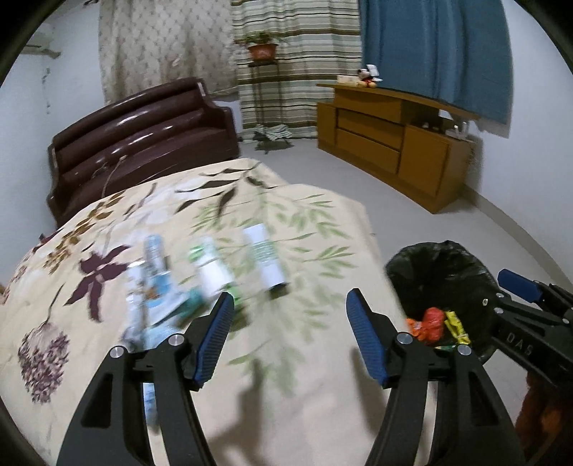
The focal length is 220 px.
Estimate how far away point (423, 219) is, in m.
1.180
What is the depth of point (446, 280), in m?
0.340
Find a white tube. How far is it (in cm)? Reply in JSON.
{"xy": [267, 260], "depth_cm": 19.6}
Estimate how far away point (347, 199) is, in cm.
29.9
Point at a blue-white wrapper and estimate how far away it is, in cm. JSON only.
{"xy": [156, 283], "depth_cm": 17.1}
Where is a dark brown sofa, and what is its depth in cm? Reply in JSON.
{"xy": [143, 136], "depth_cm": 165.1}
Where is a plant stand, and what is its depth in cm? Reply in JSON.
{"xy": [263, 63], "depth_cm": 160.9}
